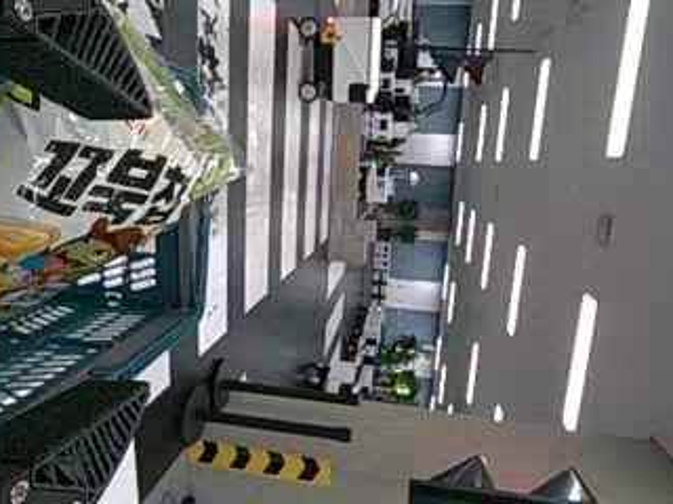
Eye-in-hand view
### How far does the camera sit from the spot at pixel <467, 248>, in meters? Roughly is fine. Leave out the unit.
10.66

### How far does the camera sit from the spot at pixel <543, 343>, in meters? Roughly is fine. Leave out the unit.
5.05

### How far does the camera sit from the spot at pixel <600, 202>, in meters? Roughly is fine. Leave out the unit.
3.92

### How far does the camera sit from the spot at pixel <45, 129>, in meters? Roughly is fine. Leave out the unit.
0.21

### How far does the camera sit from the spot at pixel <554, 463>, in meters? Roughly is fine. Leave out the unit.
2.57

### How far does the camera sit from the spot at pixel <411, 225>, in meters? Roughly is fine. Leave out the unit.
14.22

